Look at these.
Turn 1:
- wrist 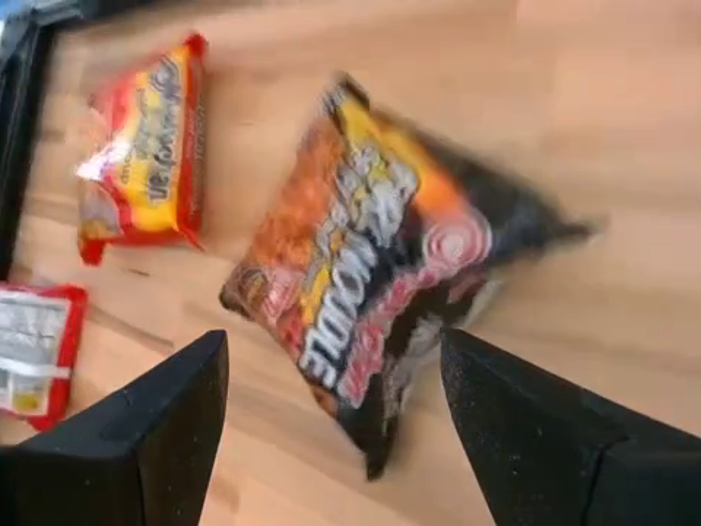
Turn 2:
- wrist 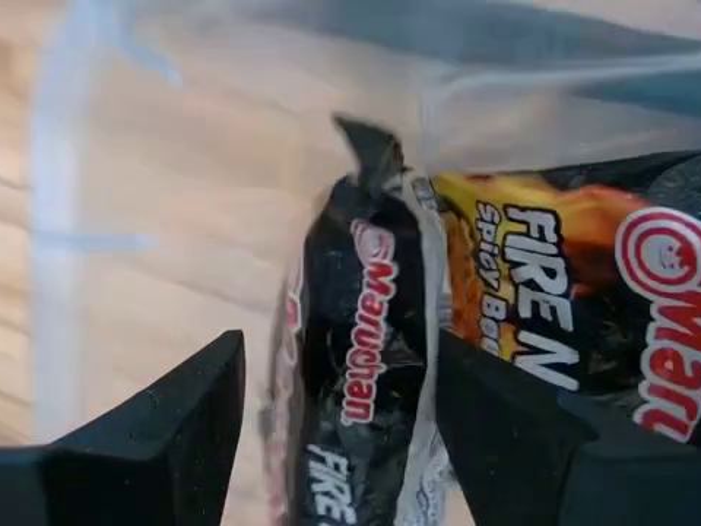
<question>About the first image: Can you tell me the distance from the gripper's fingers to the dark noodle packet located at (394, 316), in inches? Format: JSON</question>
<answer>{"result_in": 3}</answer>
